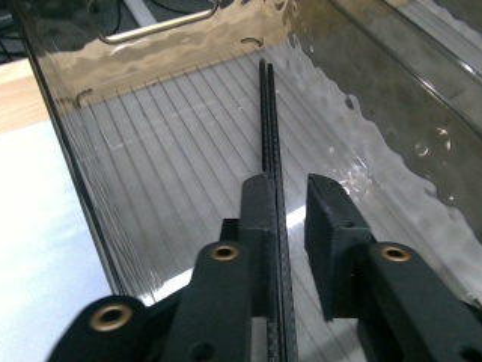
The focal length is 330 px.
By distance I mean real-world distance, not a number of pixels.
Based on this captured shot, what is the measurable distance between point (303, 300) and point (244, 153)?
0.325 ft

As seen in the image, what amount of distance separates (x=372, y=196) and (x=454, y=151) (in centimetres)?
6.1

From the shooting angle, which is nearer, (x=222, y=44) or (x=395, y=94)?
(x=395, y=94)

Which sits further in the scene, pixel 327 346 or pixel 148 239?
pixel 148 239

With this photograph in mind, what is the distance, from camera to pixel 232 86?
0.817 ft

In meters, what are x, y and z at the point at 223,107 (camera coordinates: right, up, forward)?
(-0.012, 0.053, 0.238)

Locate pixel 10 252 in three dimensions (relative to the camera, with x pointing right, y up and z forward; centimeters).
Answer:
(-12.5, -3.9, 18.5)

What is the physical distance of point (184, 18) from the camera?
0.797 feet

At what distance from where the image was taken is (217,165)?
0.213 metres

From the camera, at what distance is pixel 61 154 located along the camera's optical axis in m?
0.219

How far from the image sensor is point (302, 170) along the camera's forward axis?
21.1 cm

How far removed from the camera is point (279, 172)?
0.683ft

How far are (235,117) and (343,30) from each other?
0.295ft

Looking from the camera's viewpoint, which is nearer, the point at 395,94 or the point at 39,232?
the point at 395,94

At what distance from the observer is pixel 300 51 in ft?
0.761

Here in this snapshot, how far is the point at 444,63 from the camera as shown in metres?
0.164
